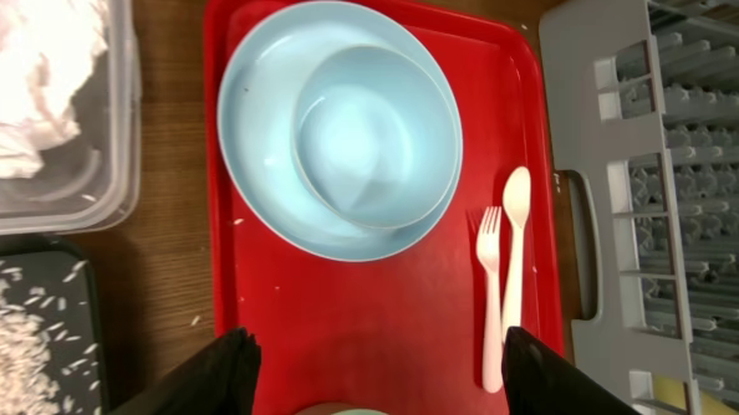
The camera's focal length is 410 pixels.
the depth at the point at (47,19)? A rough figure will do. 0.20 m
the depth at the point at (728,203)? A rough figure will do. 0.53 m
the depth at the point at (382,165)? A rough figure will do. 0.31 m
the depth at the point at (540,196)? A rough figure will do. 0.38 m
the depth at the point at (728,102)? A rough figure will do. 0.47 m
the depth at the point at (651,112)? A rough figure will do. 0.33 m
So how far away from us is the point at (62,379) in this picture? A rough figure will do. 0.22 m
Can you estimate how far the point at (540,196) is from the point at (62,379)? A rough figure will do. 0.38 m
